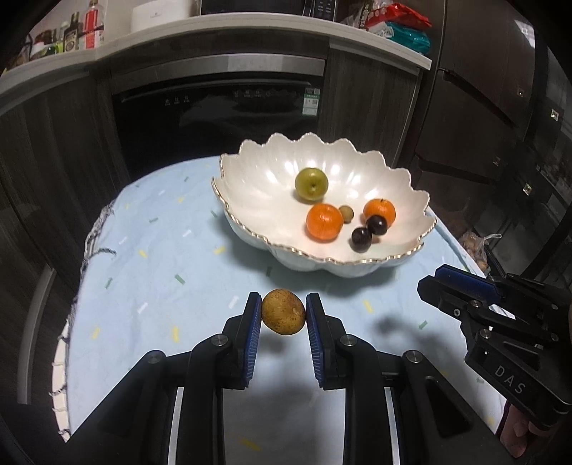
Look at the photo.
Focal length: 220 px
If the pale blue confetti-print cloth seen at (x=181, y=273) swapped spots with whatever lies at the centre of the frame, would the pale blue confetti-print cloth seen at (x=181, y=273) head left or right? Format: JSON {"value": "right"}
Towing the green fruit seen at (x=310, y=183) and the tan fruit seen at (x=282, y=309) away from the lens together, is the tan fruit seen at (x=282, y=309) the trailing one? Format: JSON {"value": "yes"}
